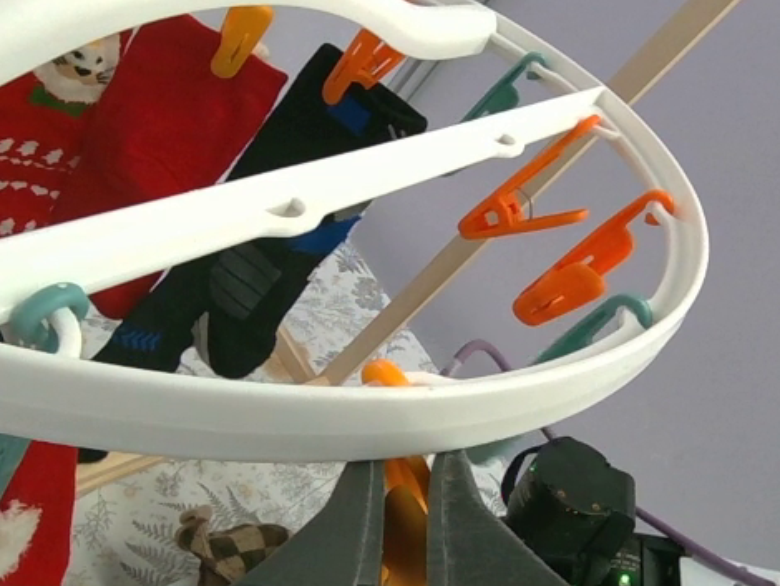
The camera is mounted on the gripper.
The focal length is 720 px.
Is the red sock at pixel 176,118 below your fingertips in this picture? No.
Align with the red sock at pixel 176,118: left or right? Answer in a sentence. To reach the red sock at pixel 176,118, the hand has to go left.
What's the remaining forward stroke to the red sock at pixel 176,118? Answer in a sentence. For the fingertips to be even with the red sock at pixel 176,118, the arm must advance 141 millimeters.
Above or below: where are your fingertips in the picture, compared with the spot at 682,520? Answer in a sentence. The fingertips appear above the spot at 682,520 in the picture.
